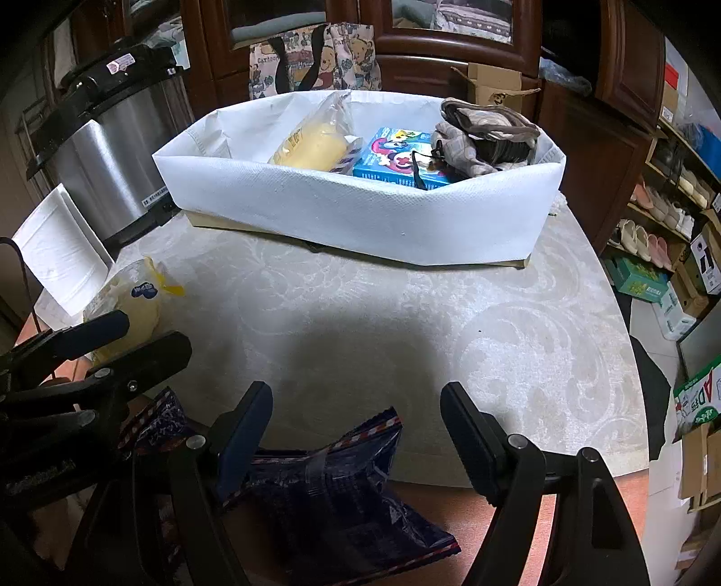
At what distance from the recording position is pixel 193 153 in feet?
0.731

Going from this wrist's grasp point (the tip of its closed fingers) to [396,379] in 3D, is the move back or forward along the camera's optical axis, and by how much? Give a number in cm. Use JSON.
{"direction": "forward", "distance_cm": 2.3}

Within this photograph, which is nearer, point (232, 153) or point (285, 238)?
point (285, 238)

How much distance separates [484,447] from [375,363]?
94 mm

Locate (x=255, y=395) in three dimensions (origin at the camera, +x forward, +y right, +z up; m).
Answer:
(0.097, -0.038, -0.031)

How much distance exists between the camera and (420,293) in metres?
0.187

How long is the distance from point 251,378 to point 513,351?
0.164m

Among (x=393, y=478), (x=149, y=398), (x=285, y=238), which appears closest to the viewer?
(x=393, y=478)

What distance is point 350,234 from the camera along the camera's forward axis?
164 mm

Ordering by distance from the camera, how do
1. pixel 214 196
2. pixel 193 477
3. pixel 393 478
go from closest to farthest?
pixel 193 477 → pixel 393 478 → pixel 214 196

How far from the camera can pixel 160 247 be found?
0.251 meters

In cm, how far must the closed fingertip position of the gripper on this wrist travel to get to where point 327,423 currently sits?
2.9

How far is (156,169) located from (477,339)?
0.374 meters

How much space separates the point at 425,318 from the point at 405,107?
0.200 meters

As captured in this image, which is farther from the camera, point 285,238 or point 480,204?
point 285,238

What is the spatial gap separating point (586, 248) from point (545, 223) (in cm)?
5.4

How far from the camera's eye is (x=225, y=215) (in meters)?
0.193

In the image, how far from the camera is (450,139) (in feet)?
0.481

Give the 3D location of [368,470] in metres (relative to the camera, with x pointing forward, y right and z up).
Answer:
(0.095, 0.005, -0.061)

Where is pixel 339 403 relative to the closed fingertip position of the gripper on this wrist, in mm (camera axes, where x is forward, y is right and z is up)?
(16, -10, -12)

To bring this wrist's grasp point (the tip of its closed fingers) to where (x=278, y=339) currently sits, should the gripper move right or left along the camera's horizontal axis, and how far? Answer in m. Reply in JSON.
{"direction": "left", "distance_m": 0.050}

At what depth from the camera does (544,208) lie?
14.0 centimetres

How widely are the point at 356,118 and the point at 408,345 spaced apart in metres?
0.221

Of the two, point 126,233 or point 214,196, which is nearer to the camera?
point 214,196

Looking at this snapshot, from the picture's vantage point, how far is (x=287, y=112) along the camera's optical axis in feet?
0.772

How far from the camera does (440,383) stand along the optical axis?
0.486ft

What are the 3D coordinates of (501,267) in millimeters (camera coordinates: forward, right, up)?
(197, 116, 36)
